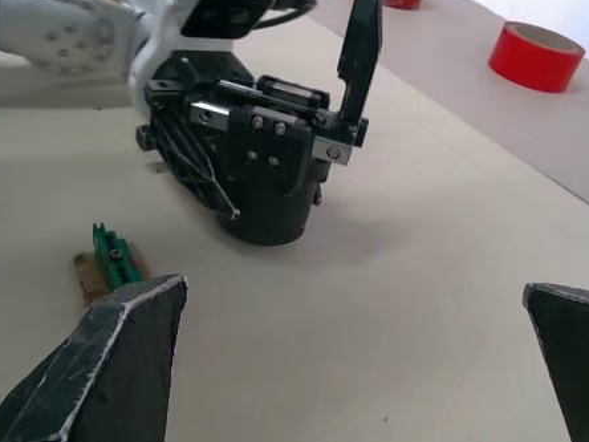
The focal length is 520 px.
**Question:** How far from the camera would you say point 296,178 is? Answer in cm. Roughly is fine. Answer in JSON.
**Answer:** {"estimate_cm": 23}

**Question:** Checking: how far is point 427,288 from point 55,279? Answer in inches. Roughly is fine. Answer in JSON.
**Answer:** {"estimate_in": 7}

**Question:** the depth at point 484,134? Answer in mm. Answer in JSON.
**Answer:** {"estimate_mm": 427}

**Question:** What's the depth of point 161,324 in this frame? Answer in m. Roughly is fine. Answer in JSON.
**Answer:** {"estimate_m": 0.09}

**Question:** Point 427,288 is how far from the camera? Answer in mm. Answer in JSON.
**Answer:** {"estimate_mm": 256}

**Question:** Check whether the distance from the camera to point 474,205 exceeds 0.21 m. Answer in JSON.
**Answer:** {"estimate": true}

